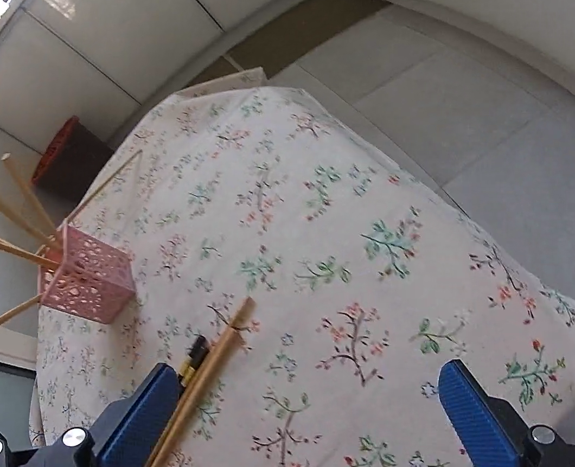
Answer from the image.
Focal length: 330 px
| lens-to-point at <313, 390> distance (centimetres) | 21.2 |
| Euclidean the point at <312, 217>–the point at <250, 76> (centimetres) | 41.0 |
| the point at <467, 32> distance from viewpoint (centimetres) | 63.0 |
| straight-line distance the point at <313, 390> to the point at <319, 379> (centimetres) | 0.9 |
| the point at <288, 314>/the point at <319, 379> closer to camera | point at <319, 379> |
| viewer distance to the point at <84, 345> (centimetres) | 38.0 |
